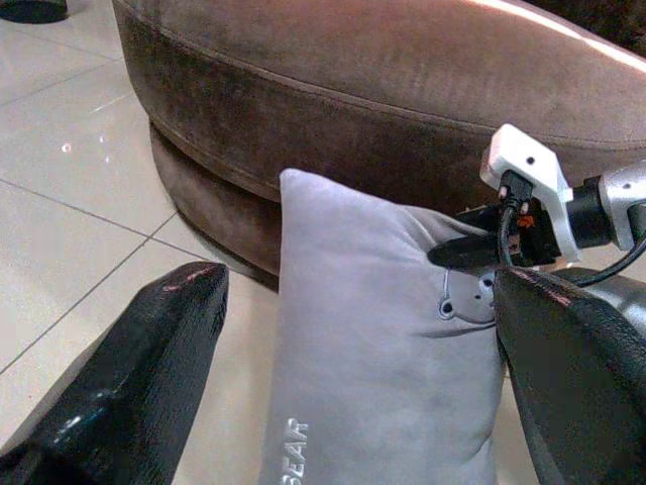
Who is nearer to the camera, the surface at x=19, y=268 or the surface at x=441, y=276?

The surface at x=441, y=276

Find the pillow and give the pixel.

x=372, y=354

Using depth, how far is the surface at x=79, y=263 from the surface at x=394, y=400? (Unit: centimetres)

55.2 centimeters

